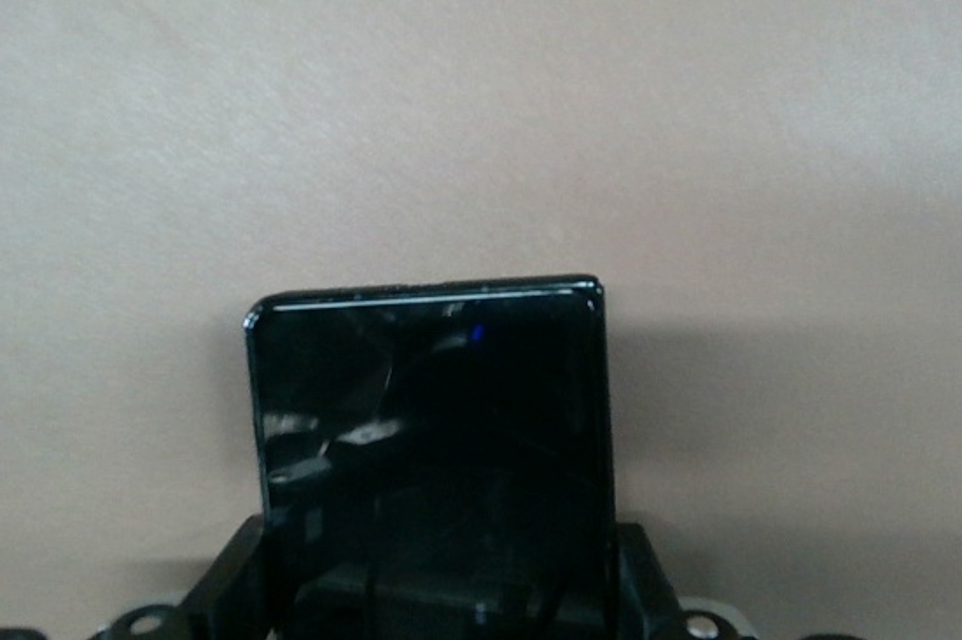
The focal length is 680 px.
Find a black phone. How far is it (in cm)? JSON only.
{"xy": [431, 418], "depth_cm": 12.7}
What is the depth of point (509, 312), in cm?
12.5
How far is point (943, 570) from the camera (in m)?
0.161
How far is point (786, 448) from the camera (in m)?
0.156
